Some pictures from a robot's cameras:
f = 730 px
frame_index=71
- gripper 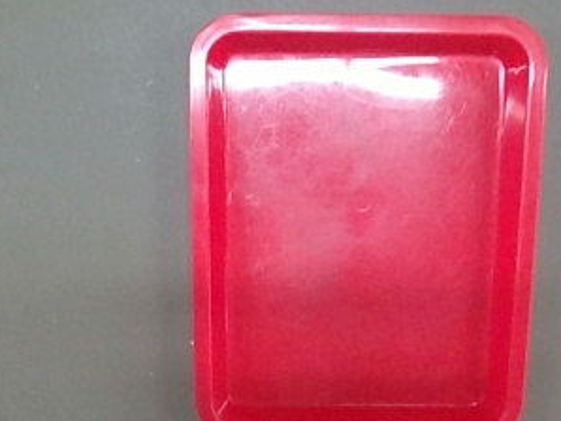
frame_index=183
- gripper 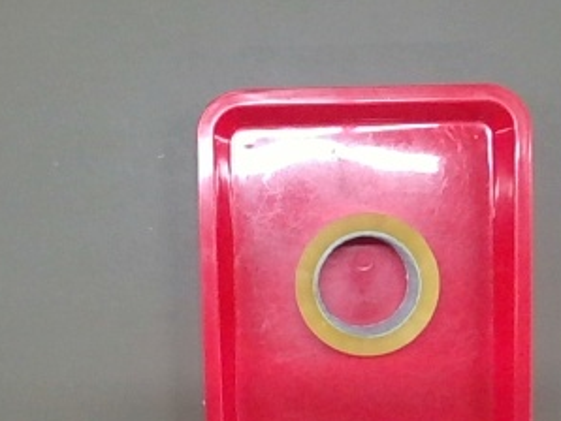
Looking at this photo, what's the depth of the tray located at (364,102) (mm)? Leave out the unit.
586

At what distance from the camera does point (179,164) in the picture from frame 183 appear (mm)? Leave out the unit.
617

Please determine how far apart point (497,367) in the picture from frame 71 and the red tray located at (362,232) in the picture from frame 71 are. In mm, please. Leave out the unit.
157

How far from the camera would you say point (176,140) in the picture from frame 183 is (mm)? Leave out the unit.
618

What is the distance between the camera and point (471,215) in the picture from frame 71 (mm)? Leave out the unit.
584

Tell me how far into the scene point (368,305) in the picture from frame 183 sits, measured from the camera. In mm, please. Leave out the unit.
606

